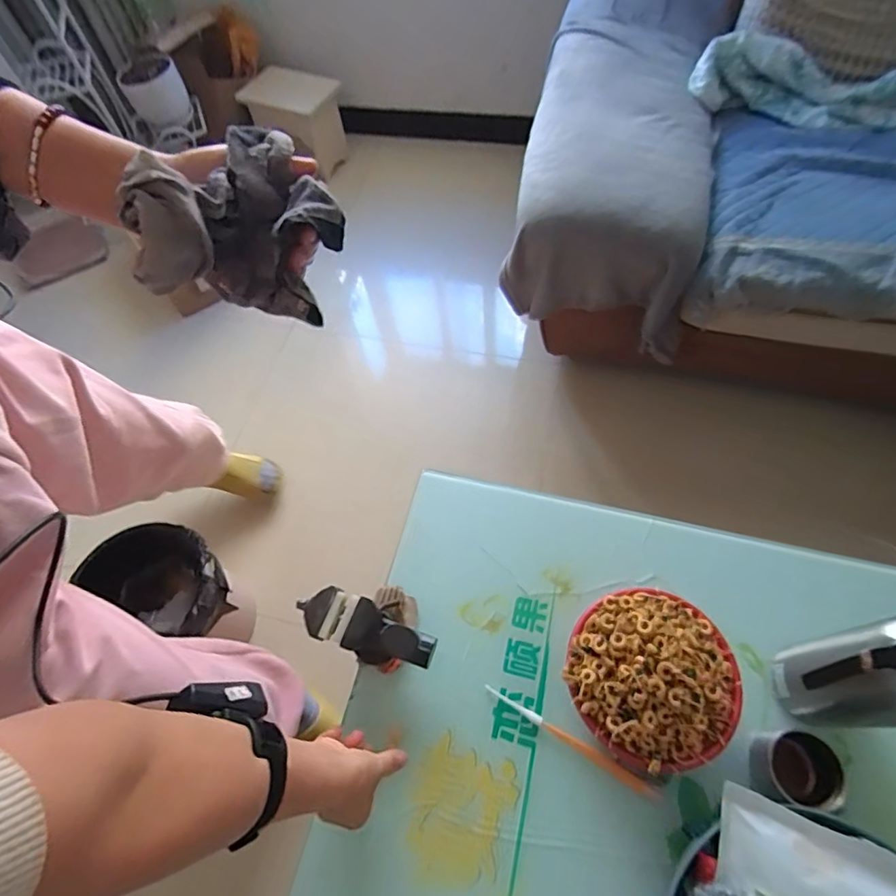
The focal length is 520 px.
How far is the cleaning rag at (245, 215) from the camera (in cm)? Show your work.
Endpoints: (120, 219), (345, 219)
Actual span ≈ 16.5 cm
Span in the image = 345 − 120 = 225 px
Depth = focal length × actual span / span in the image = 520 × 16.5 / 225 = 38.1 cm
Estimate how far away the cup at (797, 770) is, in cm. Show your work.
Endpoints: (749, 772), (844, 772)
Actual span ≈ 9.7 cm
Span in the image = 844 − 749 = 95 px
Depth = focal length × actual span / span in the image = 520 × 9.7 / 95 = 53.1 cm
